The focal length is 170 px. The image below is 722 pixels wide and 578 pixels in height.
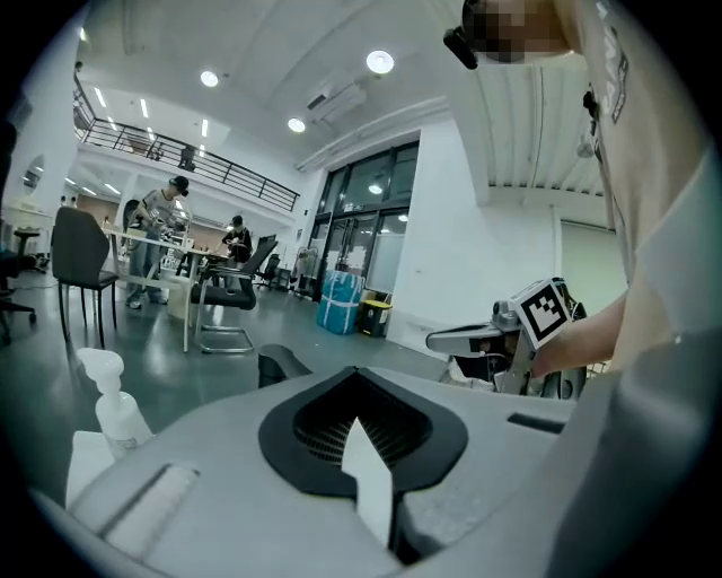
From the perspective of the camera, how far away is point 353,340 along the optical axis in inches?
91.76

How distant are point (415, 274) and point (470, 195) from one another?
161.0 cm

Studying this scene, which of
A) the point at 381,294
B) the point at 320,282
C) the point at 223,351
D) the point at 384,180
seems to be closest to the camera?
the point at 223,351

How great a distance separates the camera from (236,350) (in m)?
1.168

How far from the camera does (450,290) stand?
7.843 feet

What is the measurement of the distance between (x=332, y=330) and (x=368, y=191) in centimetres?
374.4

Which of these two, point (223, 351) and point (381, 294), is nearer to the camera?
point (223, 351)

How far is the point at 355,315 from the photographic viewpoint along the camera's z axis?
8.677 ft

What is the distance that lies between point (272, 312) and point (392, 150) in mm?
4804

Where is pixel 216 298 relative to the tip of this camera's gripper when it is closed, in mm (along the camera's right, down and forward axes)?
(-1043, 43, 912)

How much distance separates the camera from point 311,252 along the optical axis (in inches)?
194.68

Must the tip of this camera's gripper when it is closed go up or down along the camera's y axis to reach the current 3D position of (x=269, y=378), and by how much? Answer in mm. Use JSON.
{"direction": "down", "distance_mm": 57}

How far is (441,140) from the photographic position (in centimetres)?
263.7

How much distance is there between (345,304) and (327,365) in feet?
3.583

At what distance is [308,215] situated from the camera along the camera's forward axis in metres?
5.223

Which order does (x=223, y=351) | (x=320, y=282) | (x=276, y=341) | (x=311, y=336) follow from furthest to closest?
1. (x=320, y=282)
2. (x=311, y=336)
3. (x=276, y=341)
4. (x=223, y=351)

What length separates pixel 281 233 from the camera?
20.271ft

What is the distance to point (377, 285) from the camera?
3674 mm

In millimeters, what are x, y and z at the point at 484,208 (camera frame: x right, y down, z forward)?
(1925, -1183, 2125)

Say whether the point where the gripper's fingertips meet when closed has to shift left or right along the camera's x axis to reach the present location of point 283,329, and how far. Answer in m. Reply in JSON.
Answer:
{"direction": "left", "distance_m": 0.984}

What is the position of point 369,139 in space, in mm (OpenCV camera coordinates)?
(301, -4084, 3888)

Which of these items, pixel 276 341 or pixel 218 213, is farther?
pixel 218 213

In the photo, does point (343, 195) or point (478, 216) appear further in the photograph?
point (343, 195)

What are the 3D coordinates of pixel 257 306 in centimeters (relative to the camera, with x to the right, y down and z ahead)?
(-179.1, 37.5, 275.4)

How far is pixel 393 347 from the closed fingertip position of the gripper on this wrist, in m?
2.495

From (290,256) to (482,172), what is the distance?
5.467 m

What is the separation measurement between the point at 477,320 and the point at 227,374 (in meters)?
2.824
